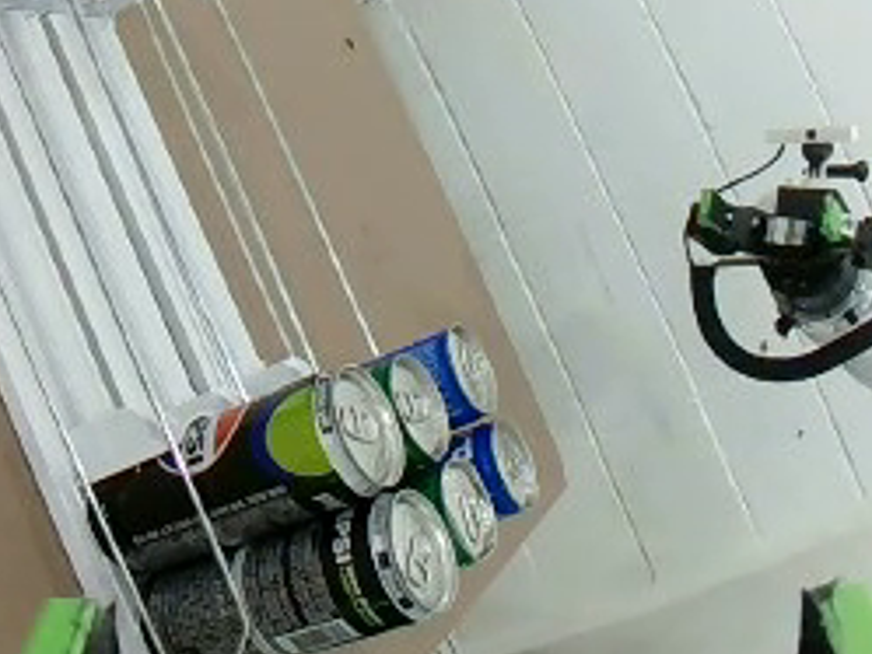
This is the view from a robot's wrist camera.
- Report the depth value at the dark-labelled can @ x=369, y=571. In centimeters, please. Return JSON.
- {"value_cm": 48.8}
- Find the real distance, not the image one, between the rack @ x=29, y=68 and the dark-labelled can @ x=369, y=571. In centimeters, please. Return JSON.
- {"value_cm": 33.4}
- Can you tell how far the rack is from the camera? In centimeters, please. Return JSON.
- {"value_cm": 67.3}
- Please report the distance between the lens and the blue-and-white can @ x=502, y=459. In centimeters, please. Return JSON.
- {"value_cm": 64.2}
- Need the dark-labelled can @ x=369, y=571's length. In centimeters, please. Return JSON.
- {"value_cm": 13.1}
